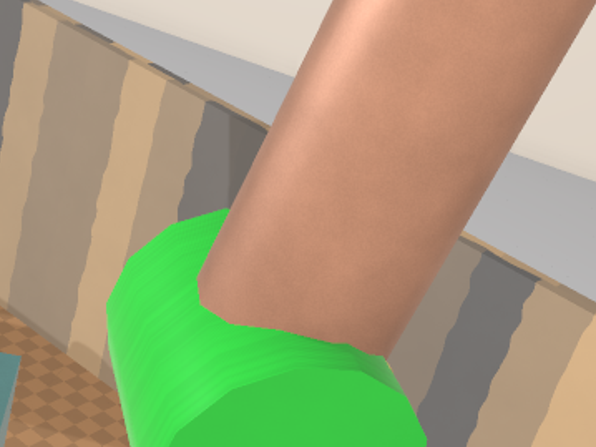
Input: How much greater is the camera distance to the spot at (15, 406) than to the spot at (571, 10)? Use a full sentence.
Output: Taking the spot at (571, 10) as the reference, the spot at (15, 406) is farther away by 35 centimetres.
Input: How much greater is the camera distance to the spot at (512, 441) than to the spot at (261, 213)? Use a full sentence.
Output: Taking the spot at (261, 213) as the reference, the spot at (512, 441) is farther away by 39 centimetres.
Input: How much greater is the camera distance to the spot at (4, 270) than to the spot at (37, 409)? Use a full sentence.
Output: Taking the spot at (37, 409) as the reference, the spot at (4, 270) is farther away by 37 centimetres.
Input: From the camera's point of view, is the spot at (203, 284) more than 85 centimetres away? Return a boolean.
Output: False
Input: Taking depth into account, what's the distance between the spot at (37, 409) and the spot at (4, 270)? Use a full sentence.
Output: The distance separating the spot at (37, 409) and the spot at (4, 270) is roughly 40 centimetres.
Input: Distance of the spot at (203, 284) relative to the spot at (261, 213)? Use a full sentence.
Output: The 3D distance between the spot at (261, 213) and the spot at (203, 284) comes to 4 centimetres.
